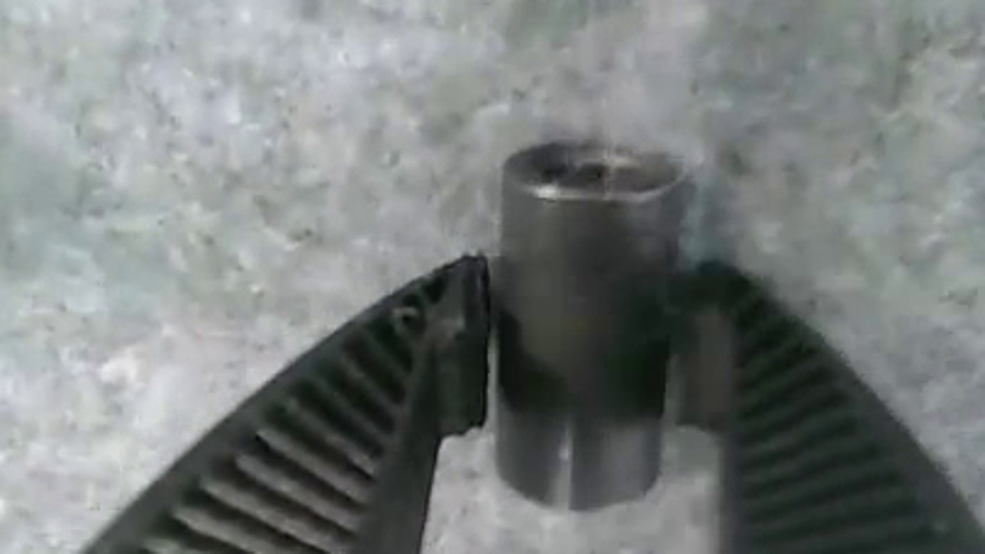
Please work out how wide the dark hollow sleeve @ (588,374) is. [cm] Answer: 1.8 centimeters
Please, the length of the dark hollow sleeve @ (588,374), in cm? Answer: 3.8 centimeters
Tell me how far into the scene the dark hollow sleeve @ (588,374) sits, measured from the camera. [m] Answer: 0.111 meters
